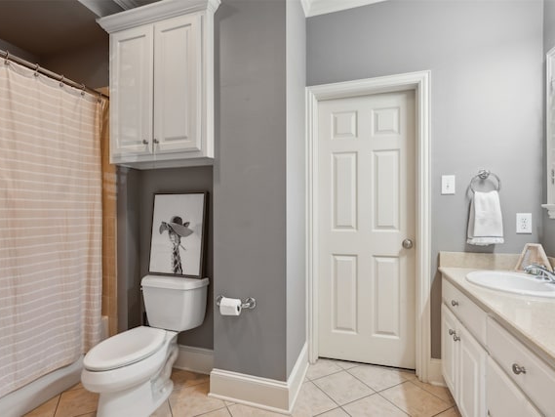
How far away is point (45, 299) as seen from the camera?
5.57ft

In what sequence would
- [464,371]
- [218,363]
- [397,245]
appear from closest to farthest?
[464,371] → [218,363] → [397,245]

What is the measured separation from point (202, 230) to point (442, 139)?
168cm

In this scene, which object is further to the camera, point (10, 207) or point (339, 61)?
point (339, 61)

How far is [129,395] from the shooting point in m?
1.52

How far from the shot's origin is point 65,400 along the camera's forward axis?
170cm

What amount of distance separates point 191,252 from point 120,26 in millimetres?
1558

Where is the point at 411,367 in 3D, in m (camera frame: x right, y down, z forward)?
(0.93, 1.11, 2.06)

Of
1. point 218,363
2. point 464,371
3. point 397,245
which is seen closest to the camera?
point 464,371

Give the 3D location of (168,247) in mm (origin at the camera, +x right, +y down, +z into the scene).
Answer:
(-782, 278, 2034)

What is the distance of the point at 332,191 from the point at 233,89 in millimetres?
1001

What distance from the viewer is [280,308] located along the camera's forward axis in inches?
64.8

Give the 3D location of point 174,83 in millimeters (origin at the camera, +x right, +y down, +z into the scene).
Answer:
(-636, -764, 1750)

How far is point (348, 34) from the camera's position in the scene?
206 centimetres

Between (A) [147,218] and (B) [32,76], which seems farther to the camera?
(A) [147,218]

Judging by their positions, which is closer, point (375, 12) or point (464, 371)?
point (464, 371)

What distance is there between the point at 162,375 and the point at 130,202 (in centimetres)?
120

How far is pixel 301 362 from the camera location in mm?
1940

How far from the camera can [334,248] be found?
2.18 metres

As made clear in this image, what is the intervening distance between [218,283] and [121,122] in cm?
123

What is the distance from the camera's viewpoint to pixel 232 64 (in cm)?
171

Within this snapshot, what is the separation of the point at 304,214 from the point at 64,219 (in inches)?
62.7

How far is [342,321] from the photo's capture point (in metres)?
2.17
